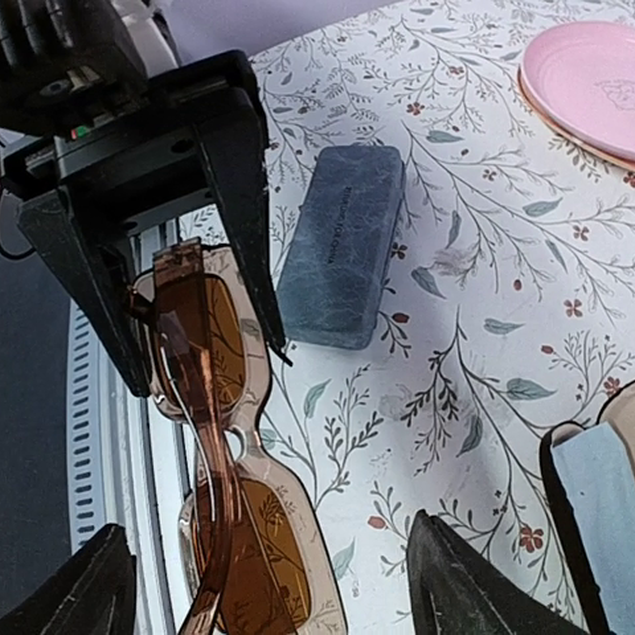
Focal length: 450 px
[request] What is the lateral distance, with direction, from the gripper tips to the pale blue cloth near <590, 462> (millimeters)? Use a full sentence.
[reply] The TCP must translate sideways to align with the pale blue cloth near <590, 462>, by 169 mm right.
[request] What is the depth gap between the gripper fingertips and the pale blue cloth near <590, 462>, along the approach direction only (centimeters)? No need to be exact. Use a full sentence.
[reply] The remaining forward travel before the fingers are even with the pale blue cloth near <590, 462> is 7 cm.
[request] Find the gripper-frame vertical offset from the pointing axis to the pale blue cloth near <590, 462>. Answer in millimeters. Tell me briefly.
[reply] Shift 61 mm down.
